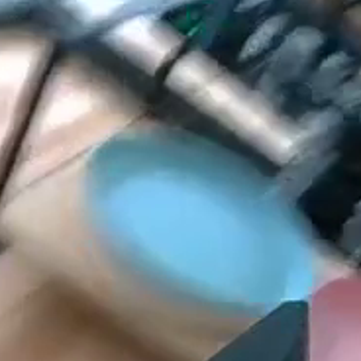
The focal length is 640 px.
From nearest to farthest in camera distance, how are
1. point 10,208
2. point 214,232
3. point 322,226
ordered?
point 10,208, point 214,232, point 322,226

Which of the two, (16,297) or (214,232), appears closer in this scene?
(16,297)

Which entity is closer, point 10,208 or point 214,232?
point 10,208

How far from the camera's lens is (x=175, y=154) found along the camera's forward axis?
21.07 inches

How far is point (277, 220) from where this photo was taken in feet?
1.757

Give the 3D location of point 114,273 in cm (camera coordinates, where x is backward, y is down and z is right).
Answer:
(-41.7, 5.9, -3.9)

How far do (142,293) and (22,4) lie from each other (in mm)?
432

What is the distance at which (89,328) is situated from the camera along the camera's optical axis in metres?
0.457

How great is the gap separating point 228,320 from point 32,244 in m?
0.130

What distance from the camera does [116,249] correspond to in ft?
1.372

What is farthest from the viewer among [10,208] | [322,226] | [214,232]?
[322,226]

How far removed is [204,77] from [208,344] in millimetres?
469

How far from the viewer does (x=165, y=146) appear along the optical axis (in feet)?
1.746

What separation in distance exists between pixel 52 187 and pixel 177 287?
0.123 m

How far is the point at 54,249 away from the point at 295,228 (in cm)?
20.0

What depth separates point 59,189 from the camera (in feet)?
1.570

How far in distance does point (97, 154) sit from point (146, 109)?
234 mm

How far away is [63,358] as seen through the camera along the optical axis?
1.412 feet

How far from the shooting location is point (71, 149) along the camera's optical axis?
0.604 meters

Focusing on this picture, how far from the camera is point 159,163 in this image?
526 mm

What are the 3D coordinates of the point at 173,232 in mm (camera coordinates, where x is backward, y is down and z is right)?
(-482, 39, -3)

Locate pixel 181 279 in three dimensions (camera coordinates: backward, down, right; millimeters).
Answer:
(-424, 65, 2)
